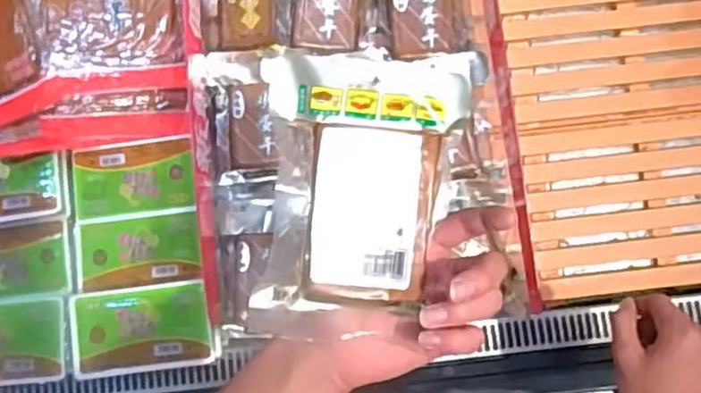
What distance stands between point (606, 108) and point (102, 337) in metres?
0.662

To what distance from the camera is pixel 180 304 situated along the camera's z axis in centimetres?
72.9

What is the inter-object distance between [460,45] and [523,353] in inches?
14.47

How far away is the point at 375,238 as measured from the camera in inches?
16.10

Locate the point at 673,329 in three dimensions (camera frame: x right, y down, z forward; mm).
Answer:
(263, 108, 559)

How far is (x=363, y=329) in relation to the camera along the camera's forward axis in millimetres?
434

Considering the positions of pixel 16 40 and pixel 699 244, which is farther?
pixel 699 244

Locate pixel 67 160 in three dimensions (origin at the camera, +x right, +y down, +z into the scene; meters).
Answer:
(-0.319, -0.041, 0.774)

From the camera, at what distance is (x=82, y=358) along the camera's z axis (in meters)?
0.720

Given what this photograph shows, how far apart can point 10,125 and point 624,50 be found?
74.6cm

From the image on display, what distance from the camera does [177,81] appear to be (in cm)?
80.0

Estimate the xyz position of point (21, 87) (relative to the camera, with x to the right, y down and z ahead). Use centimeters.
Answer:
(-36.2, -12.1, 75.8)

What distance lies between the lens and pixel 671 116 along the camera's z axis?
0.870m

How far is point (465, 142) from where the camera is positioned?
80.3 cm

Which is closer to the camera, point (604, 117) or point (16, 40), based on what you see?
point (16, 40)

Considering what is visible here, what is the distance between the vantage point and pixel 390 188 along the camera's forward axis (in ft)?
1.347

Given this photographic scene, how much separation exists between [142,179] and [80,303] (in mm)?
150

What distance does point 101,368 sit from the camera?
72.3 cm

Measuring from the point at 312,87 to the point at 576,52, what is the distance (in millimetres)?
584

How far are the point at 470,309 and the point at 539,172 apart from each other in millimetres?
507

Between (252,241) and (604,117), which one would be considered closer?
(252,241)
